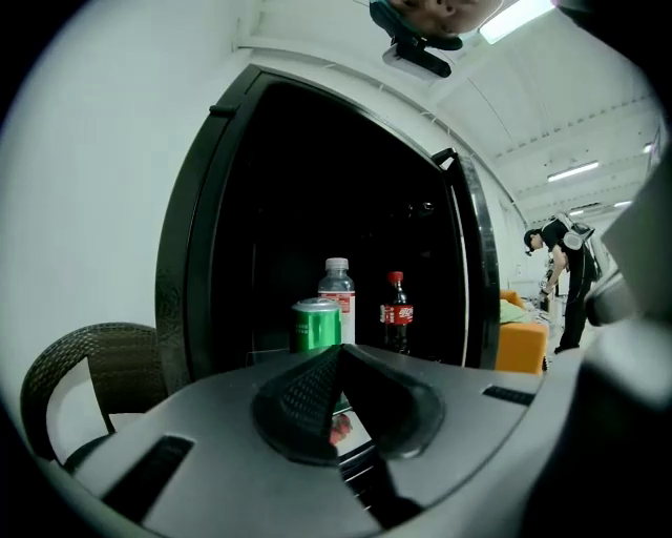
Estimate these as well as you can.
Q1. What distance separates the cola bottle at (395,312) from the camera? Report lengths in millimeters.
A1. Estimated at 266mm.

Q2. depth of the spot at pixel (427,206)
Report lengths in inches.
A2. Roughly 10.2in.

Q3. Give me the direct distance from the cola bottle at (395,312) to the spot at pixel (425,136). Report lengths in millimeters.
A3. approx 1909mm

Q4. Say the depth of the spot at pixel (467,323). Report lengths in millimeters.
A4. Looks like 214mm.

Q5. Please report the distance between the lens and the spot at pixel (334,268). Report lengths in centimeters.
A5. Estimated at 26.6cm.

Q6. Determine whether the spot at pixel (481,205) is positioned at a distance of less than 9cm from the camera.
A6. No

